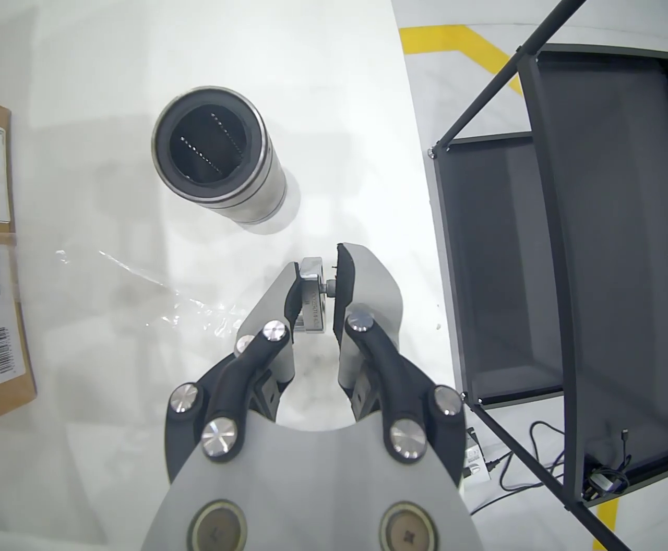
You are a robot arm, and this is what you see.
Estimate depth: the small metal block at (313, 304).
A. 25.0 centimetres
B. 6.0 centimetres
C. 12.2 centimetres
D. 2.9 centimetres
C.

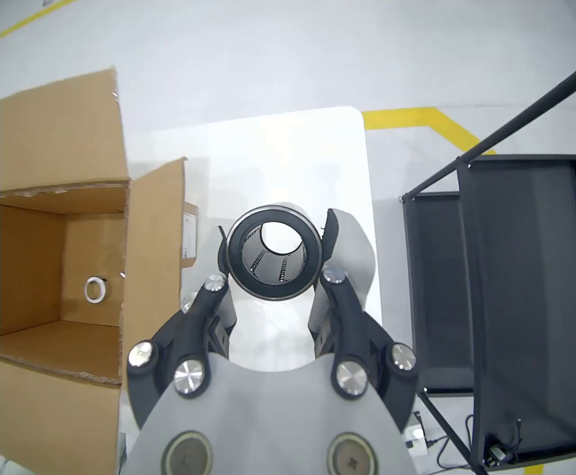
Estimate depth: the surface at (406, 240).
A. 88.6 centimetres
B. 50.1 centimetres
A.

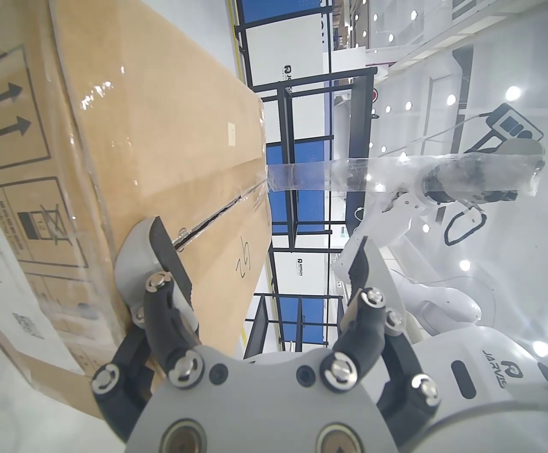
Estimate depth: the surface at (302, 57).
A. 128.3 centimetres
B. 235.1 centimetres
B.

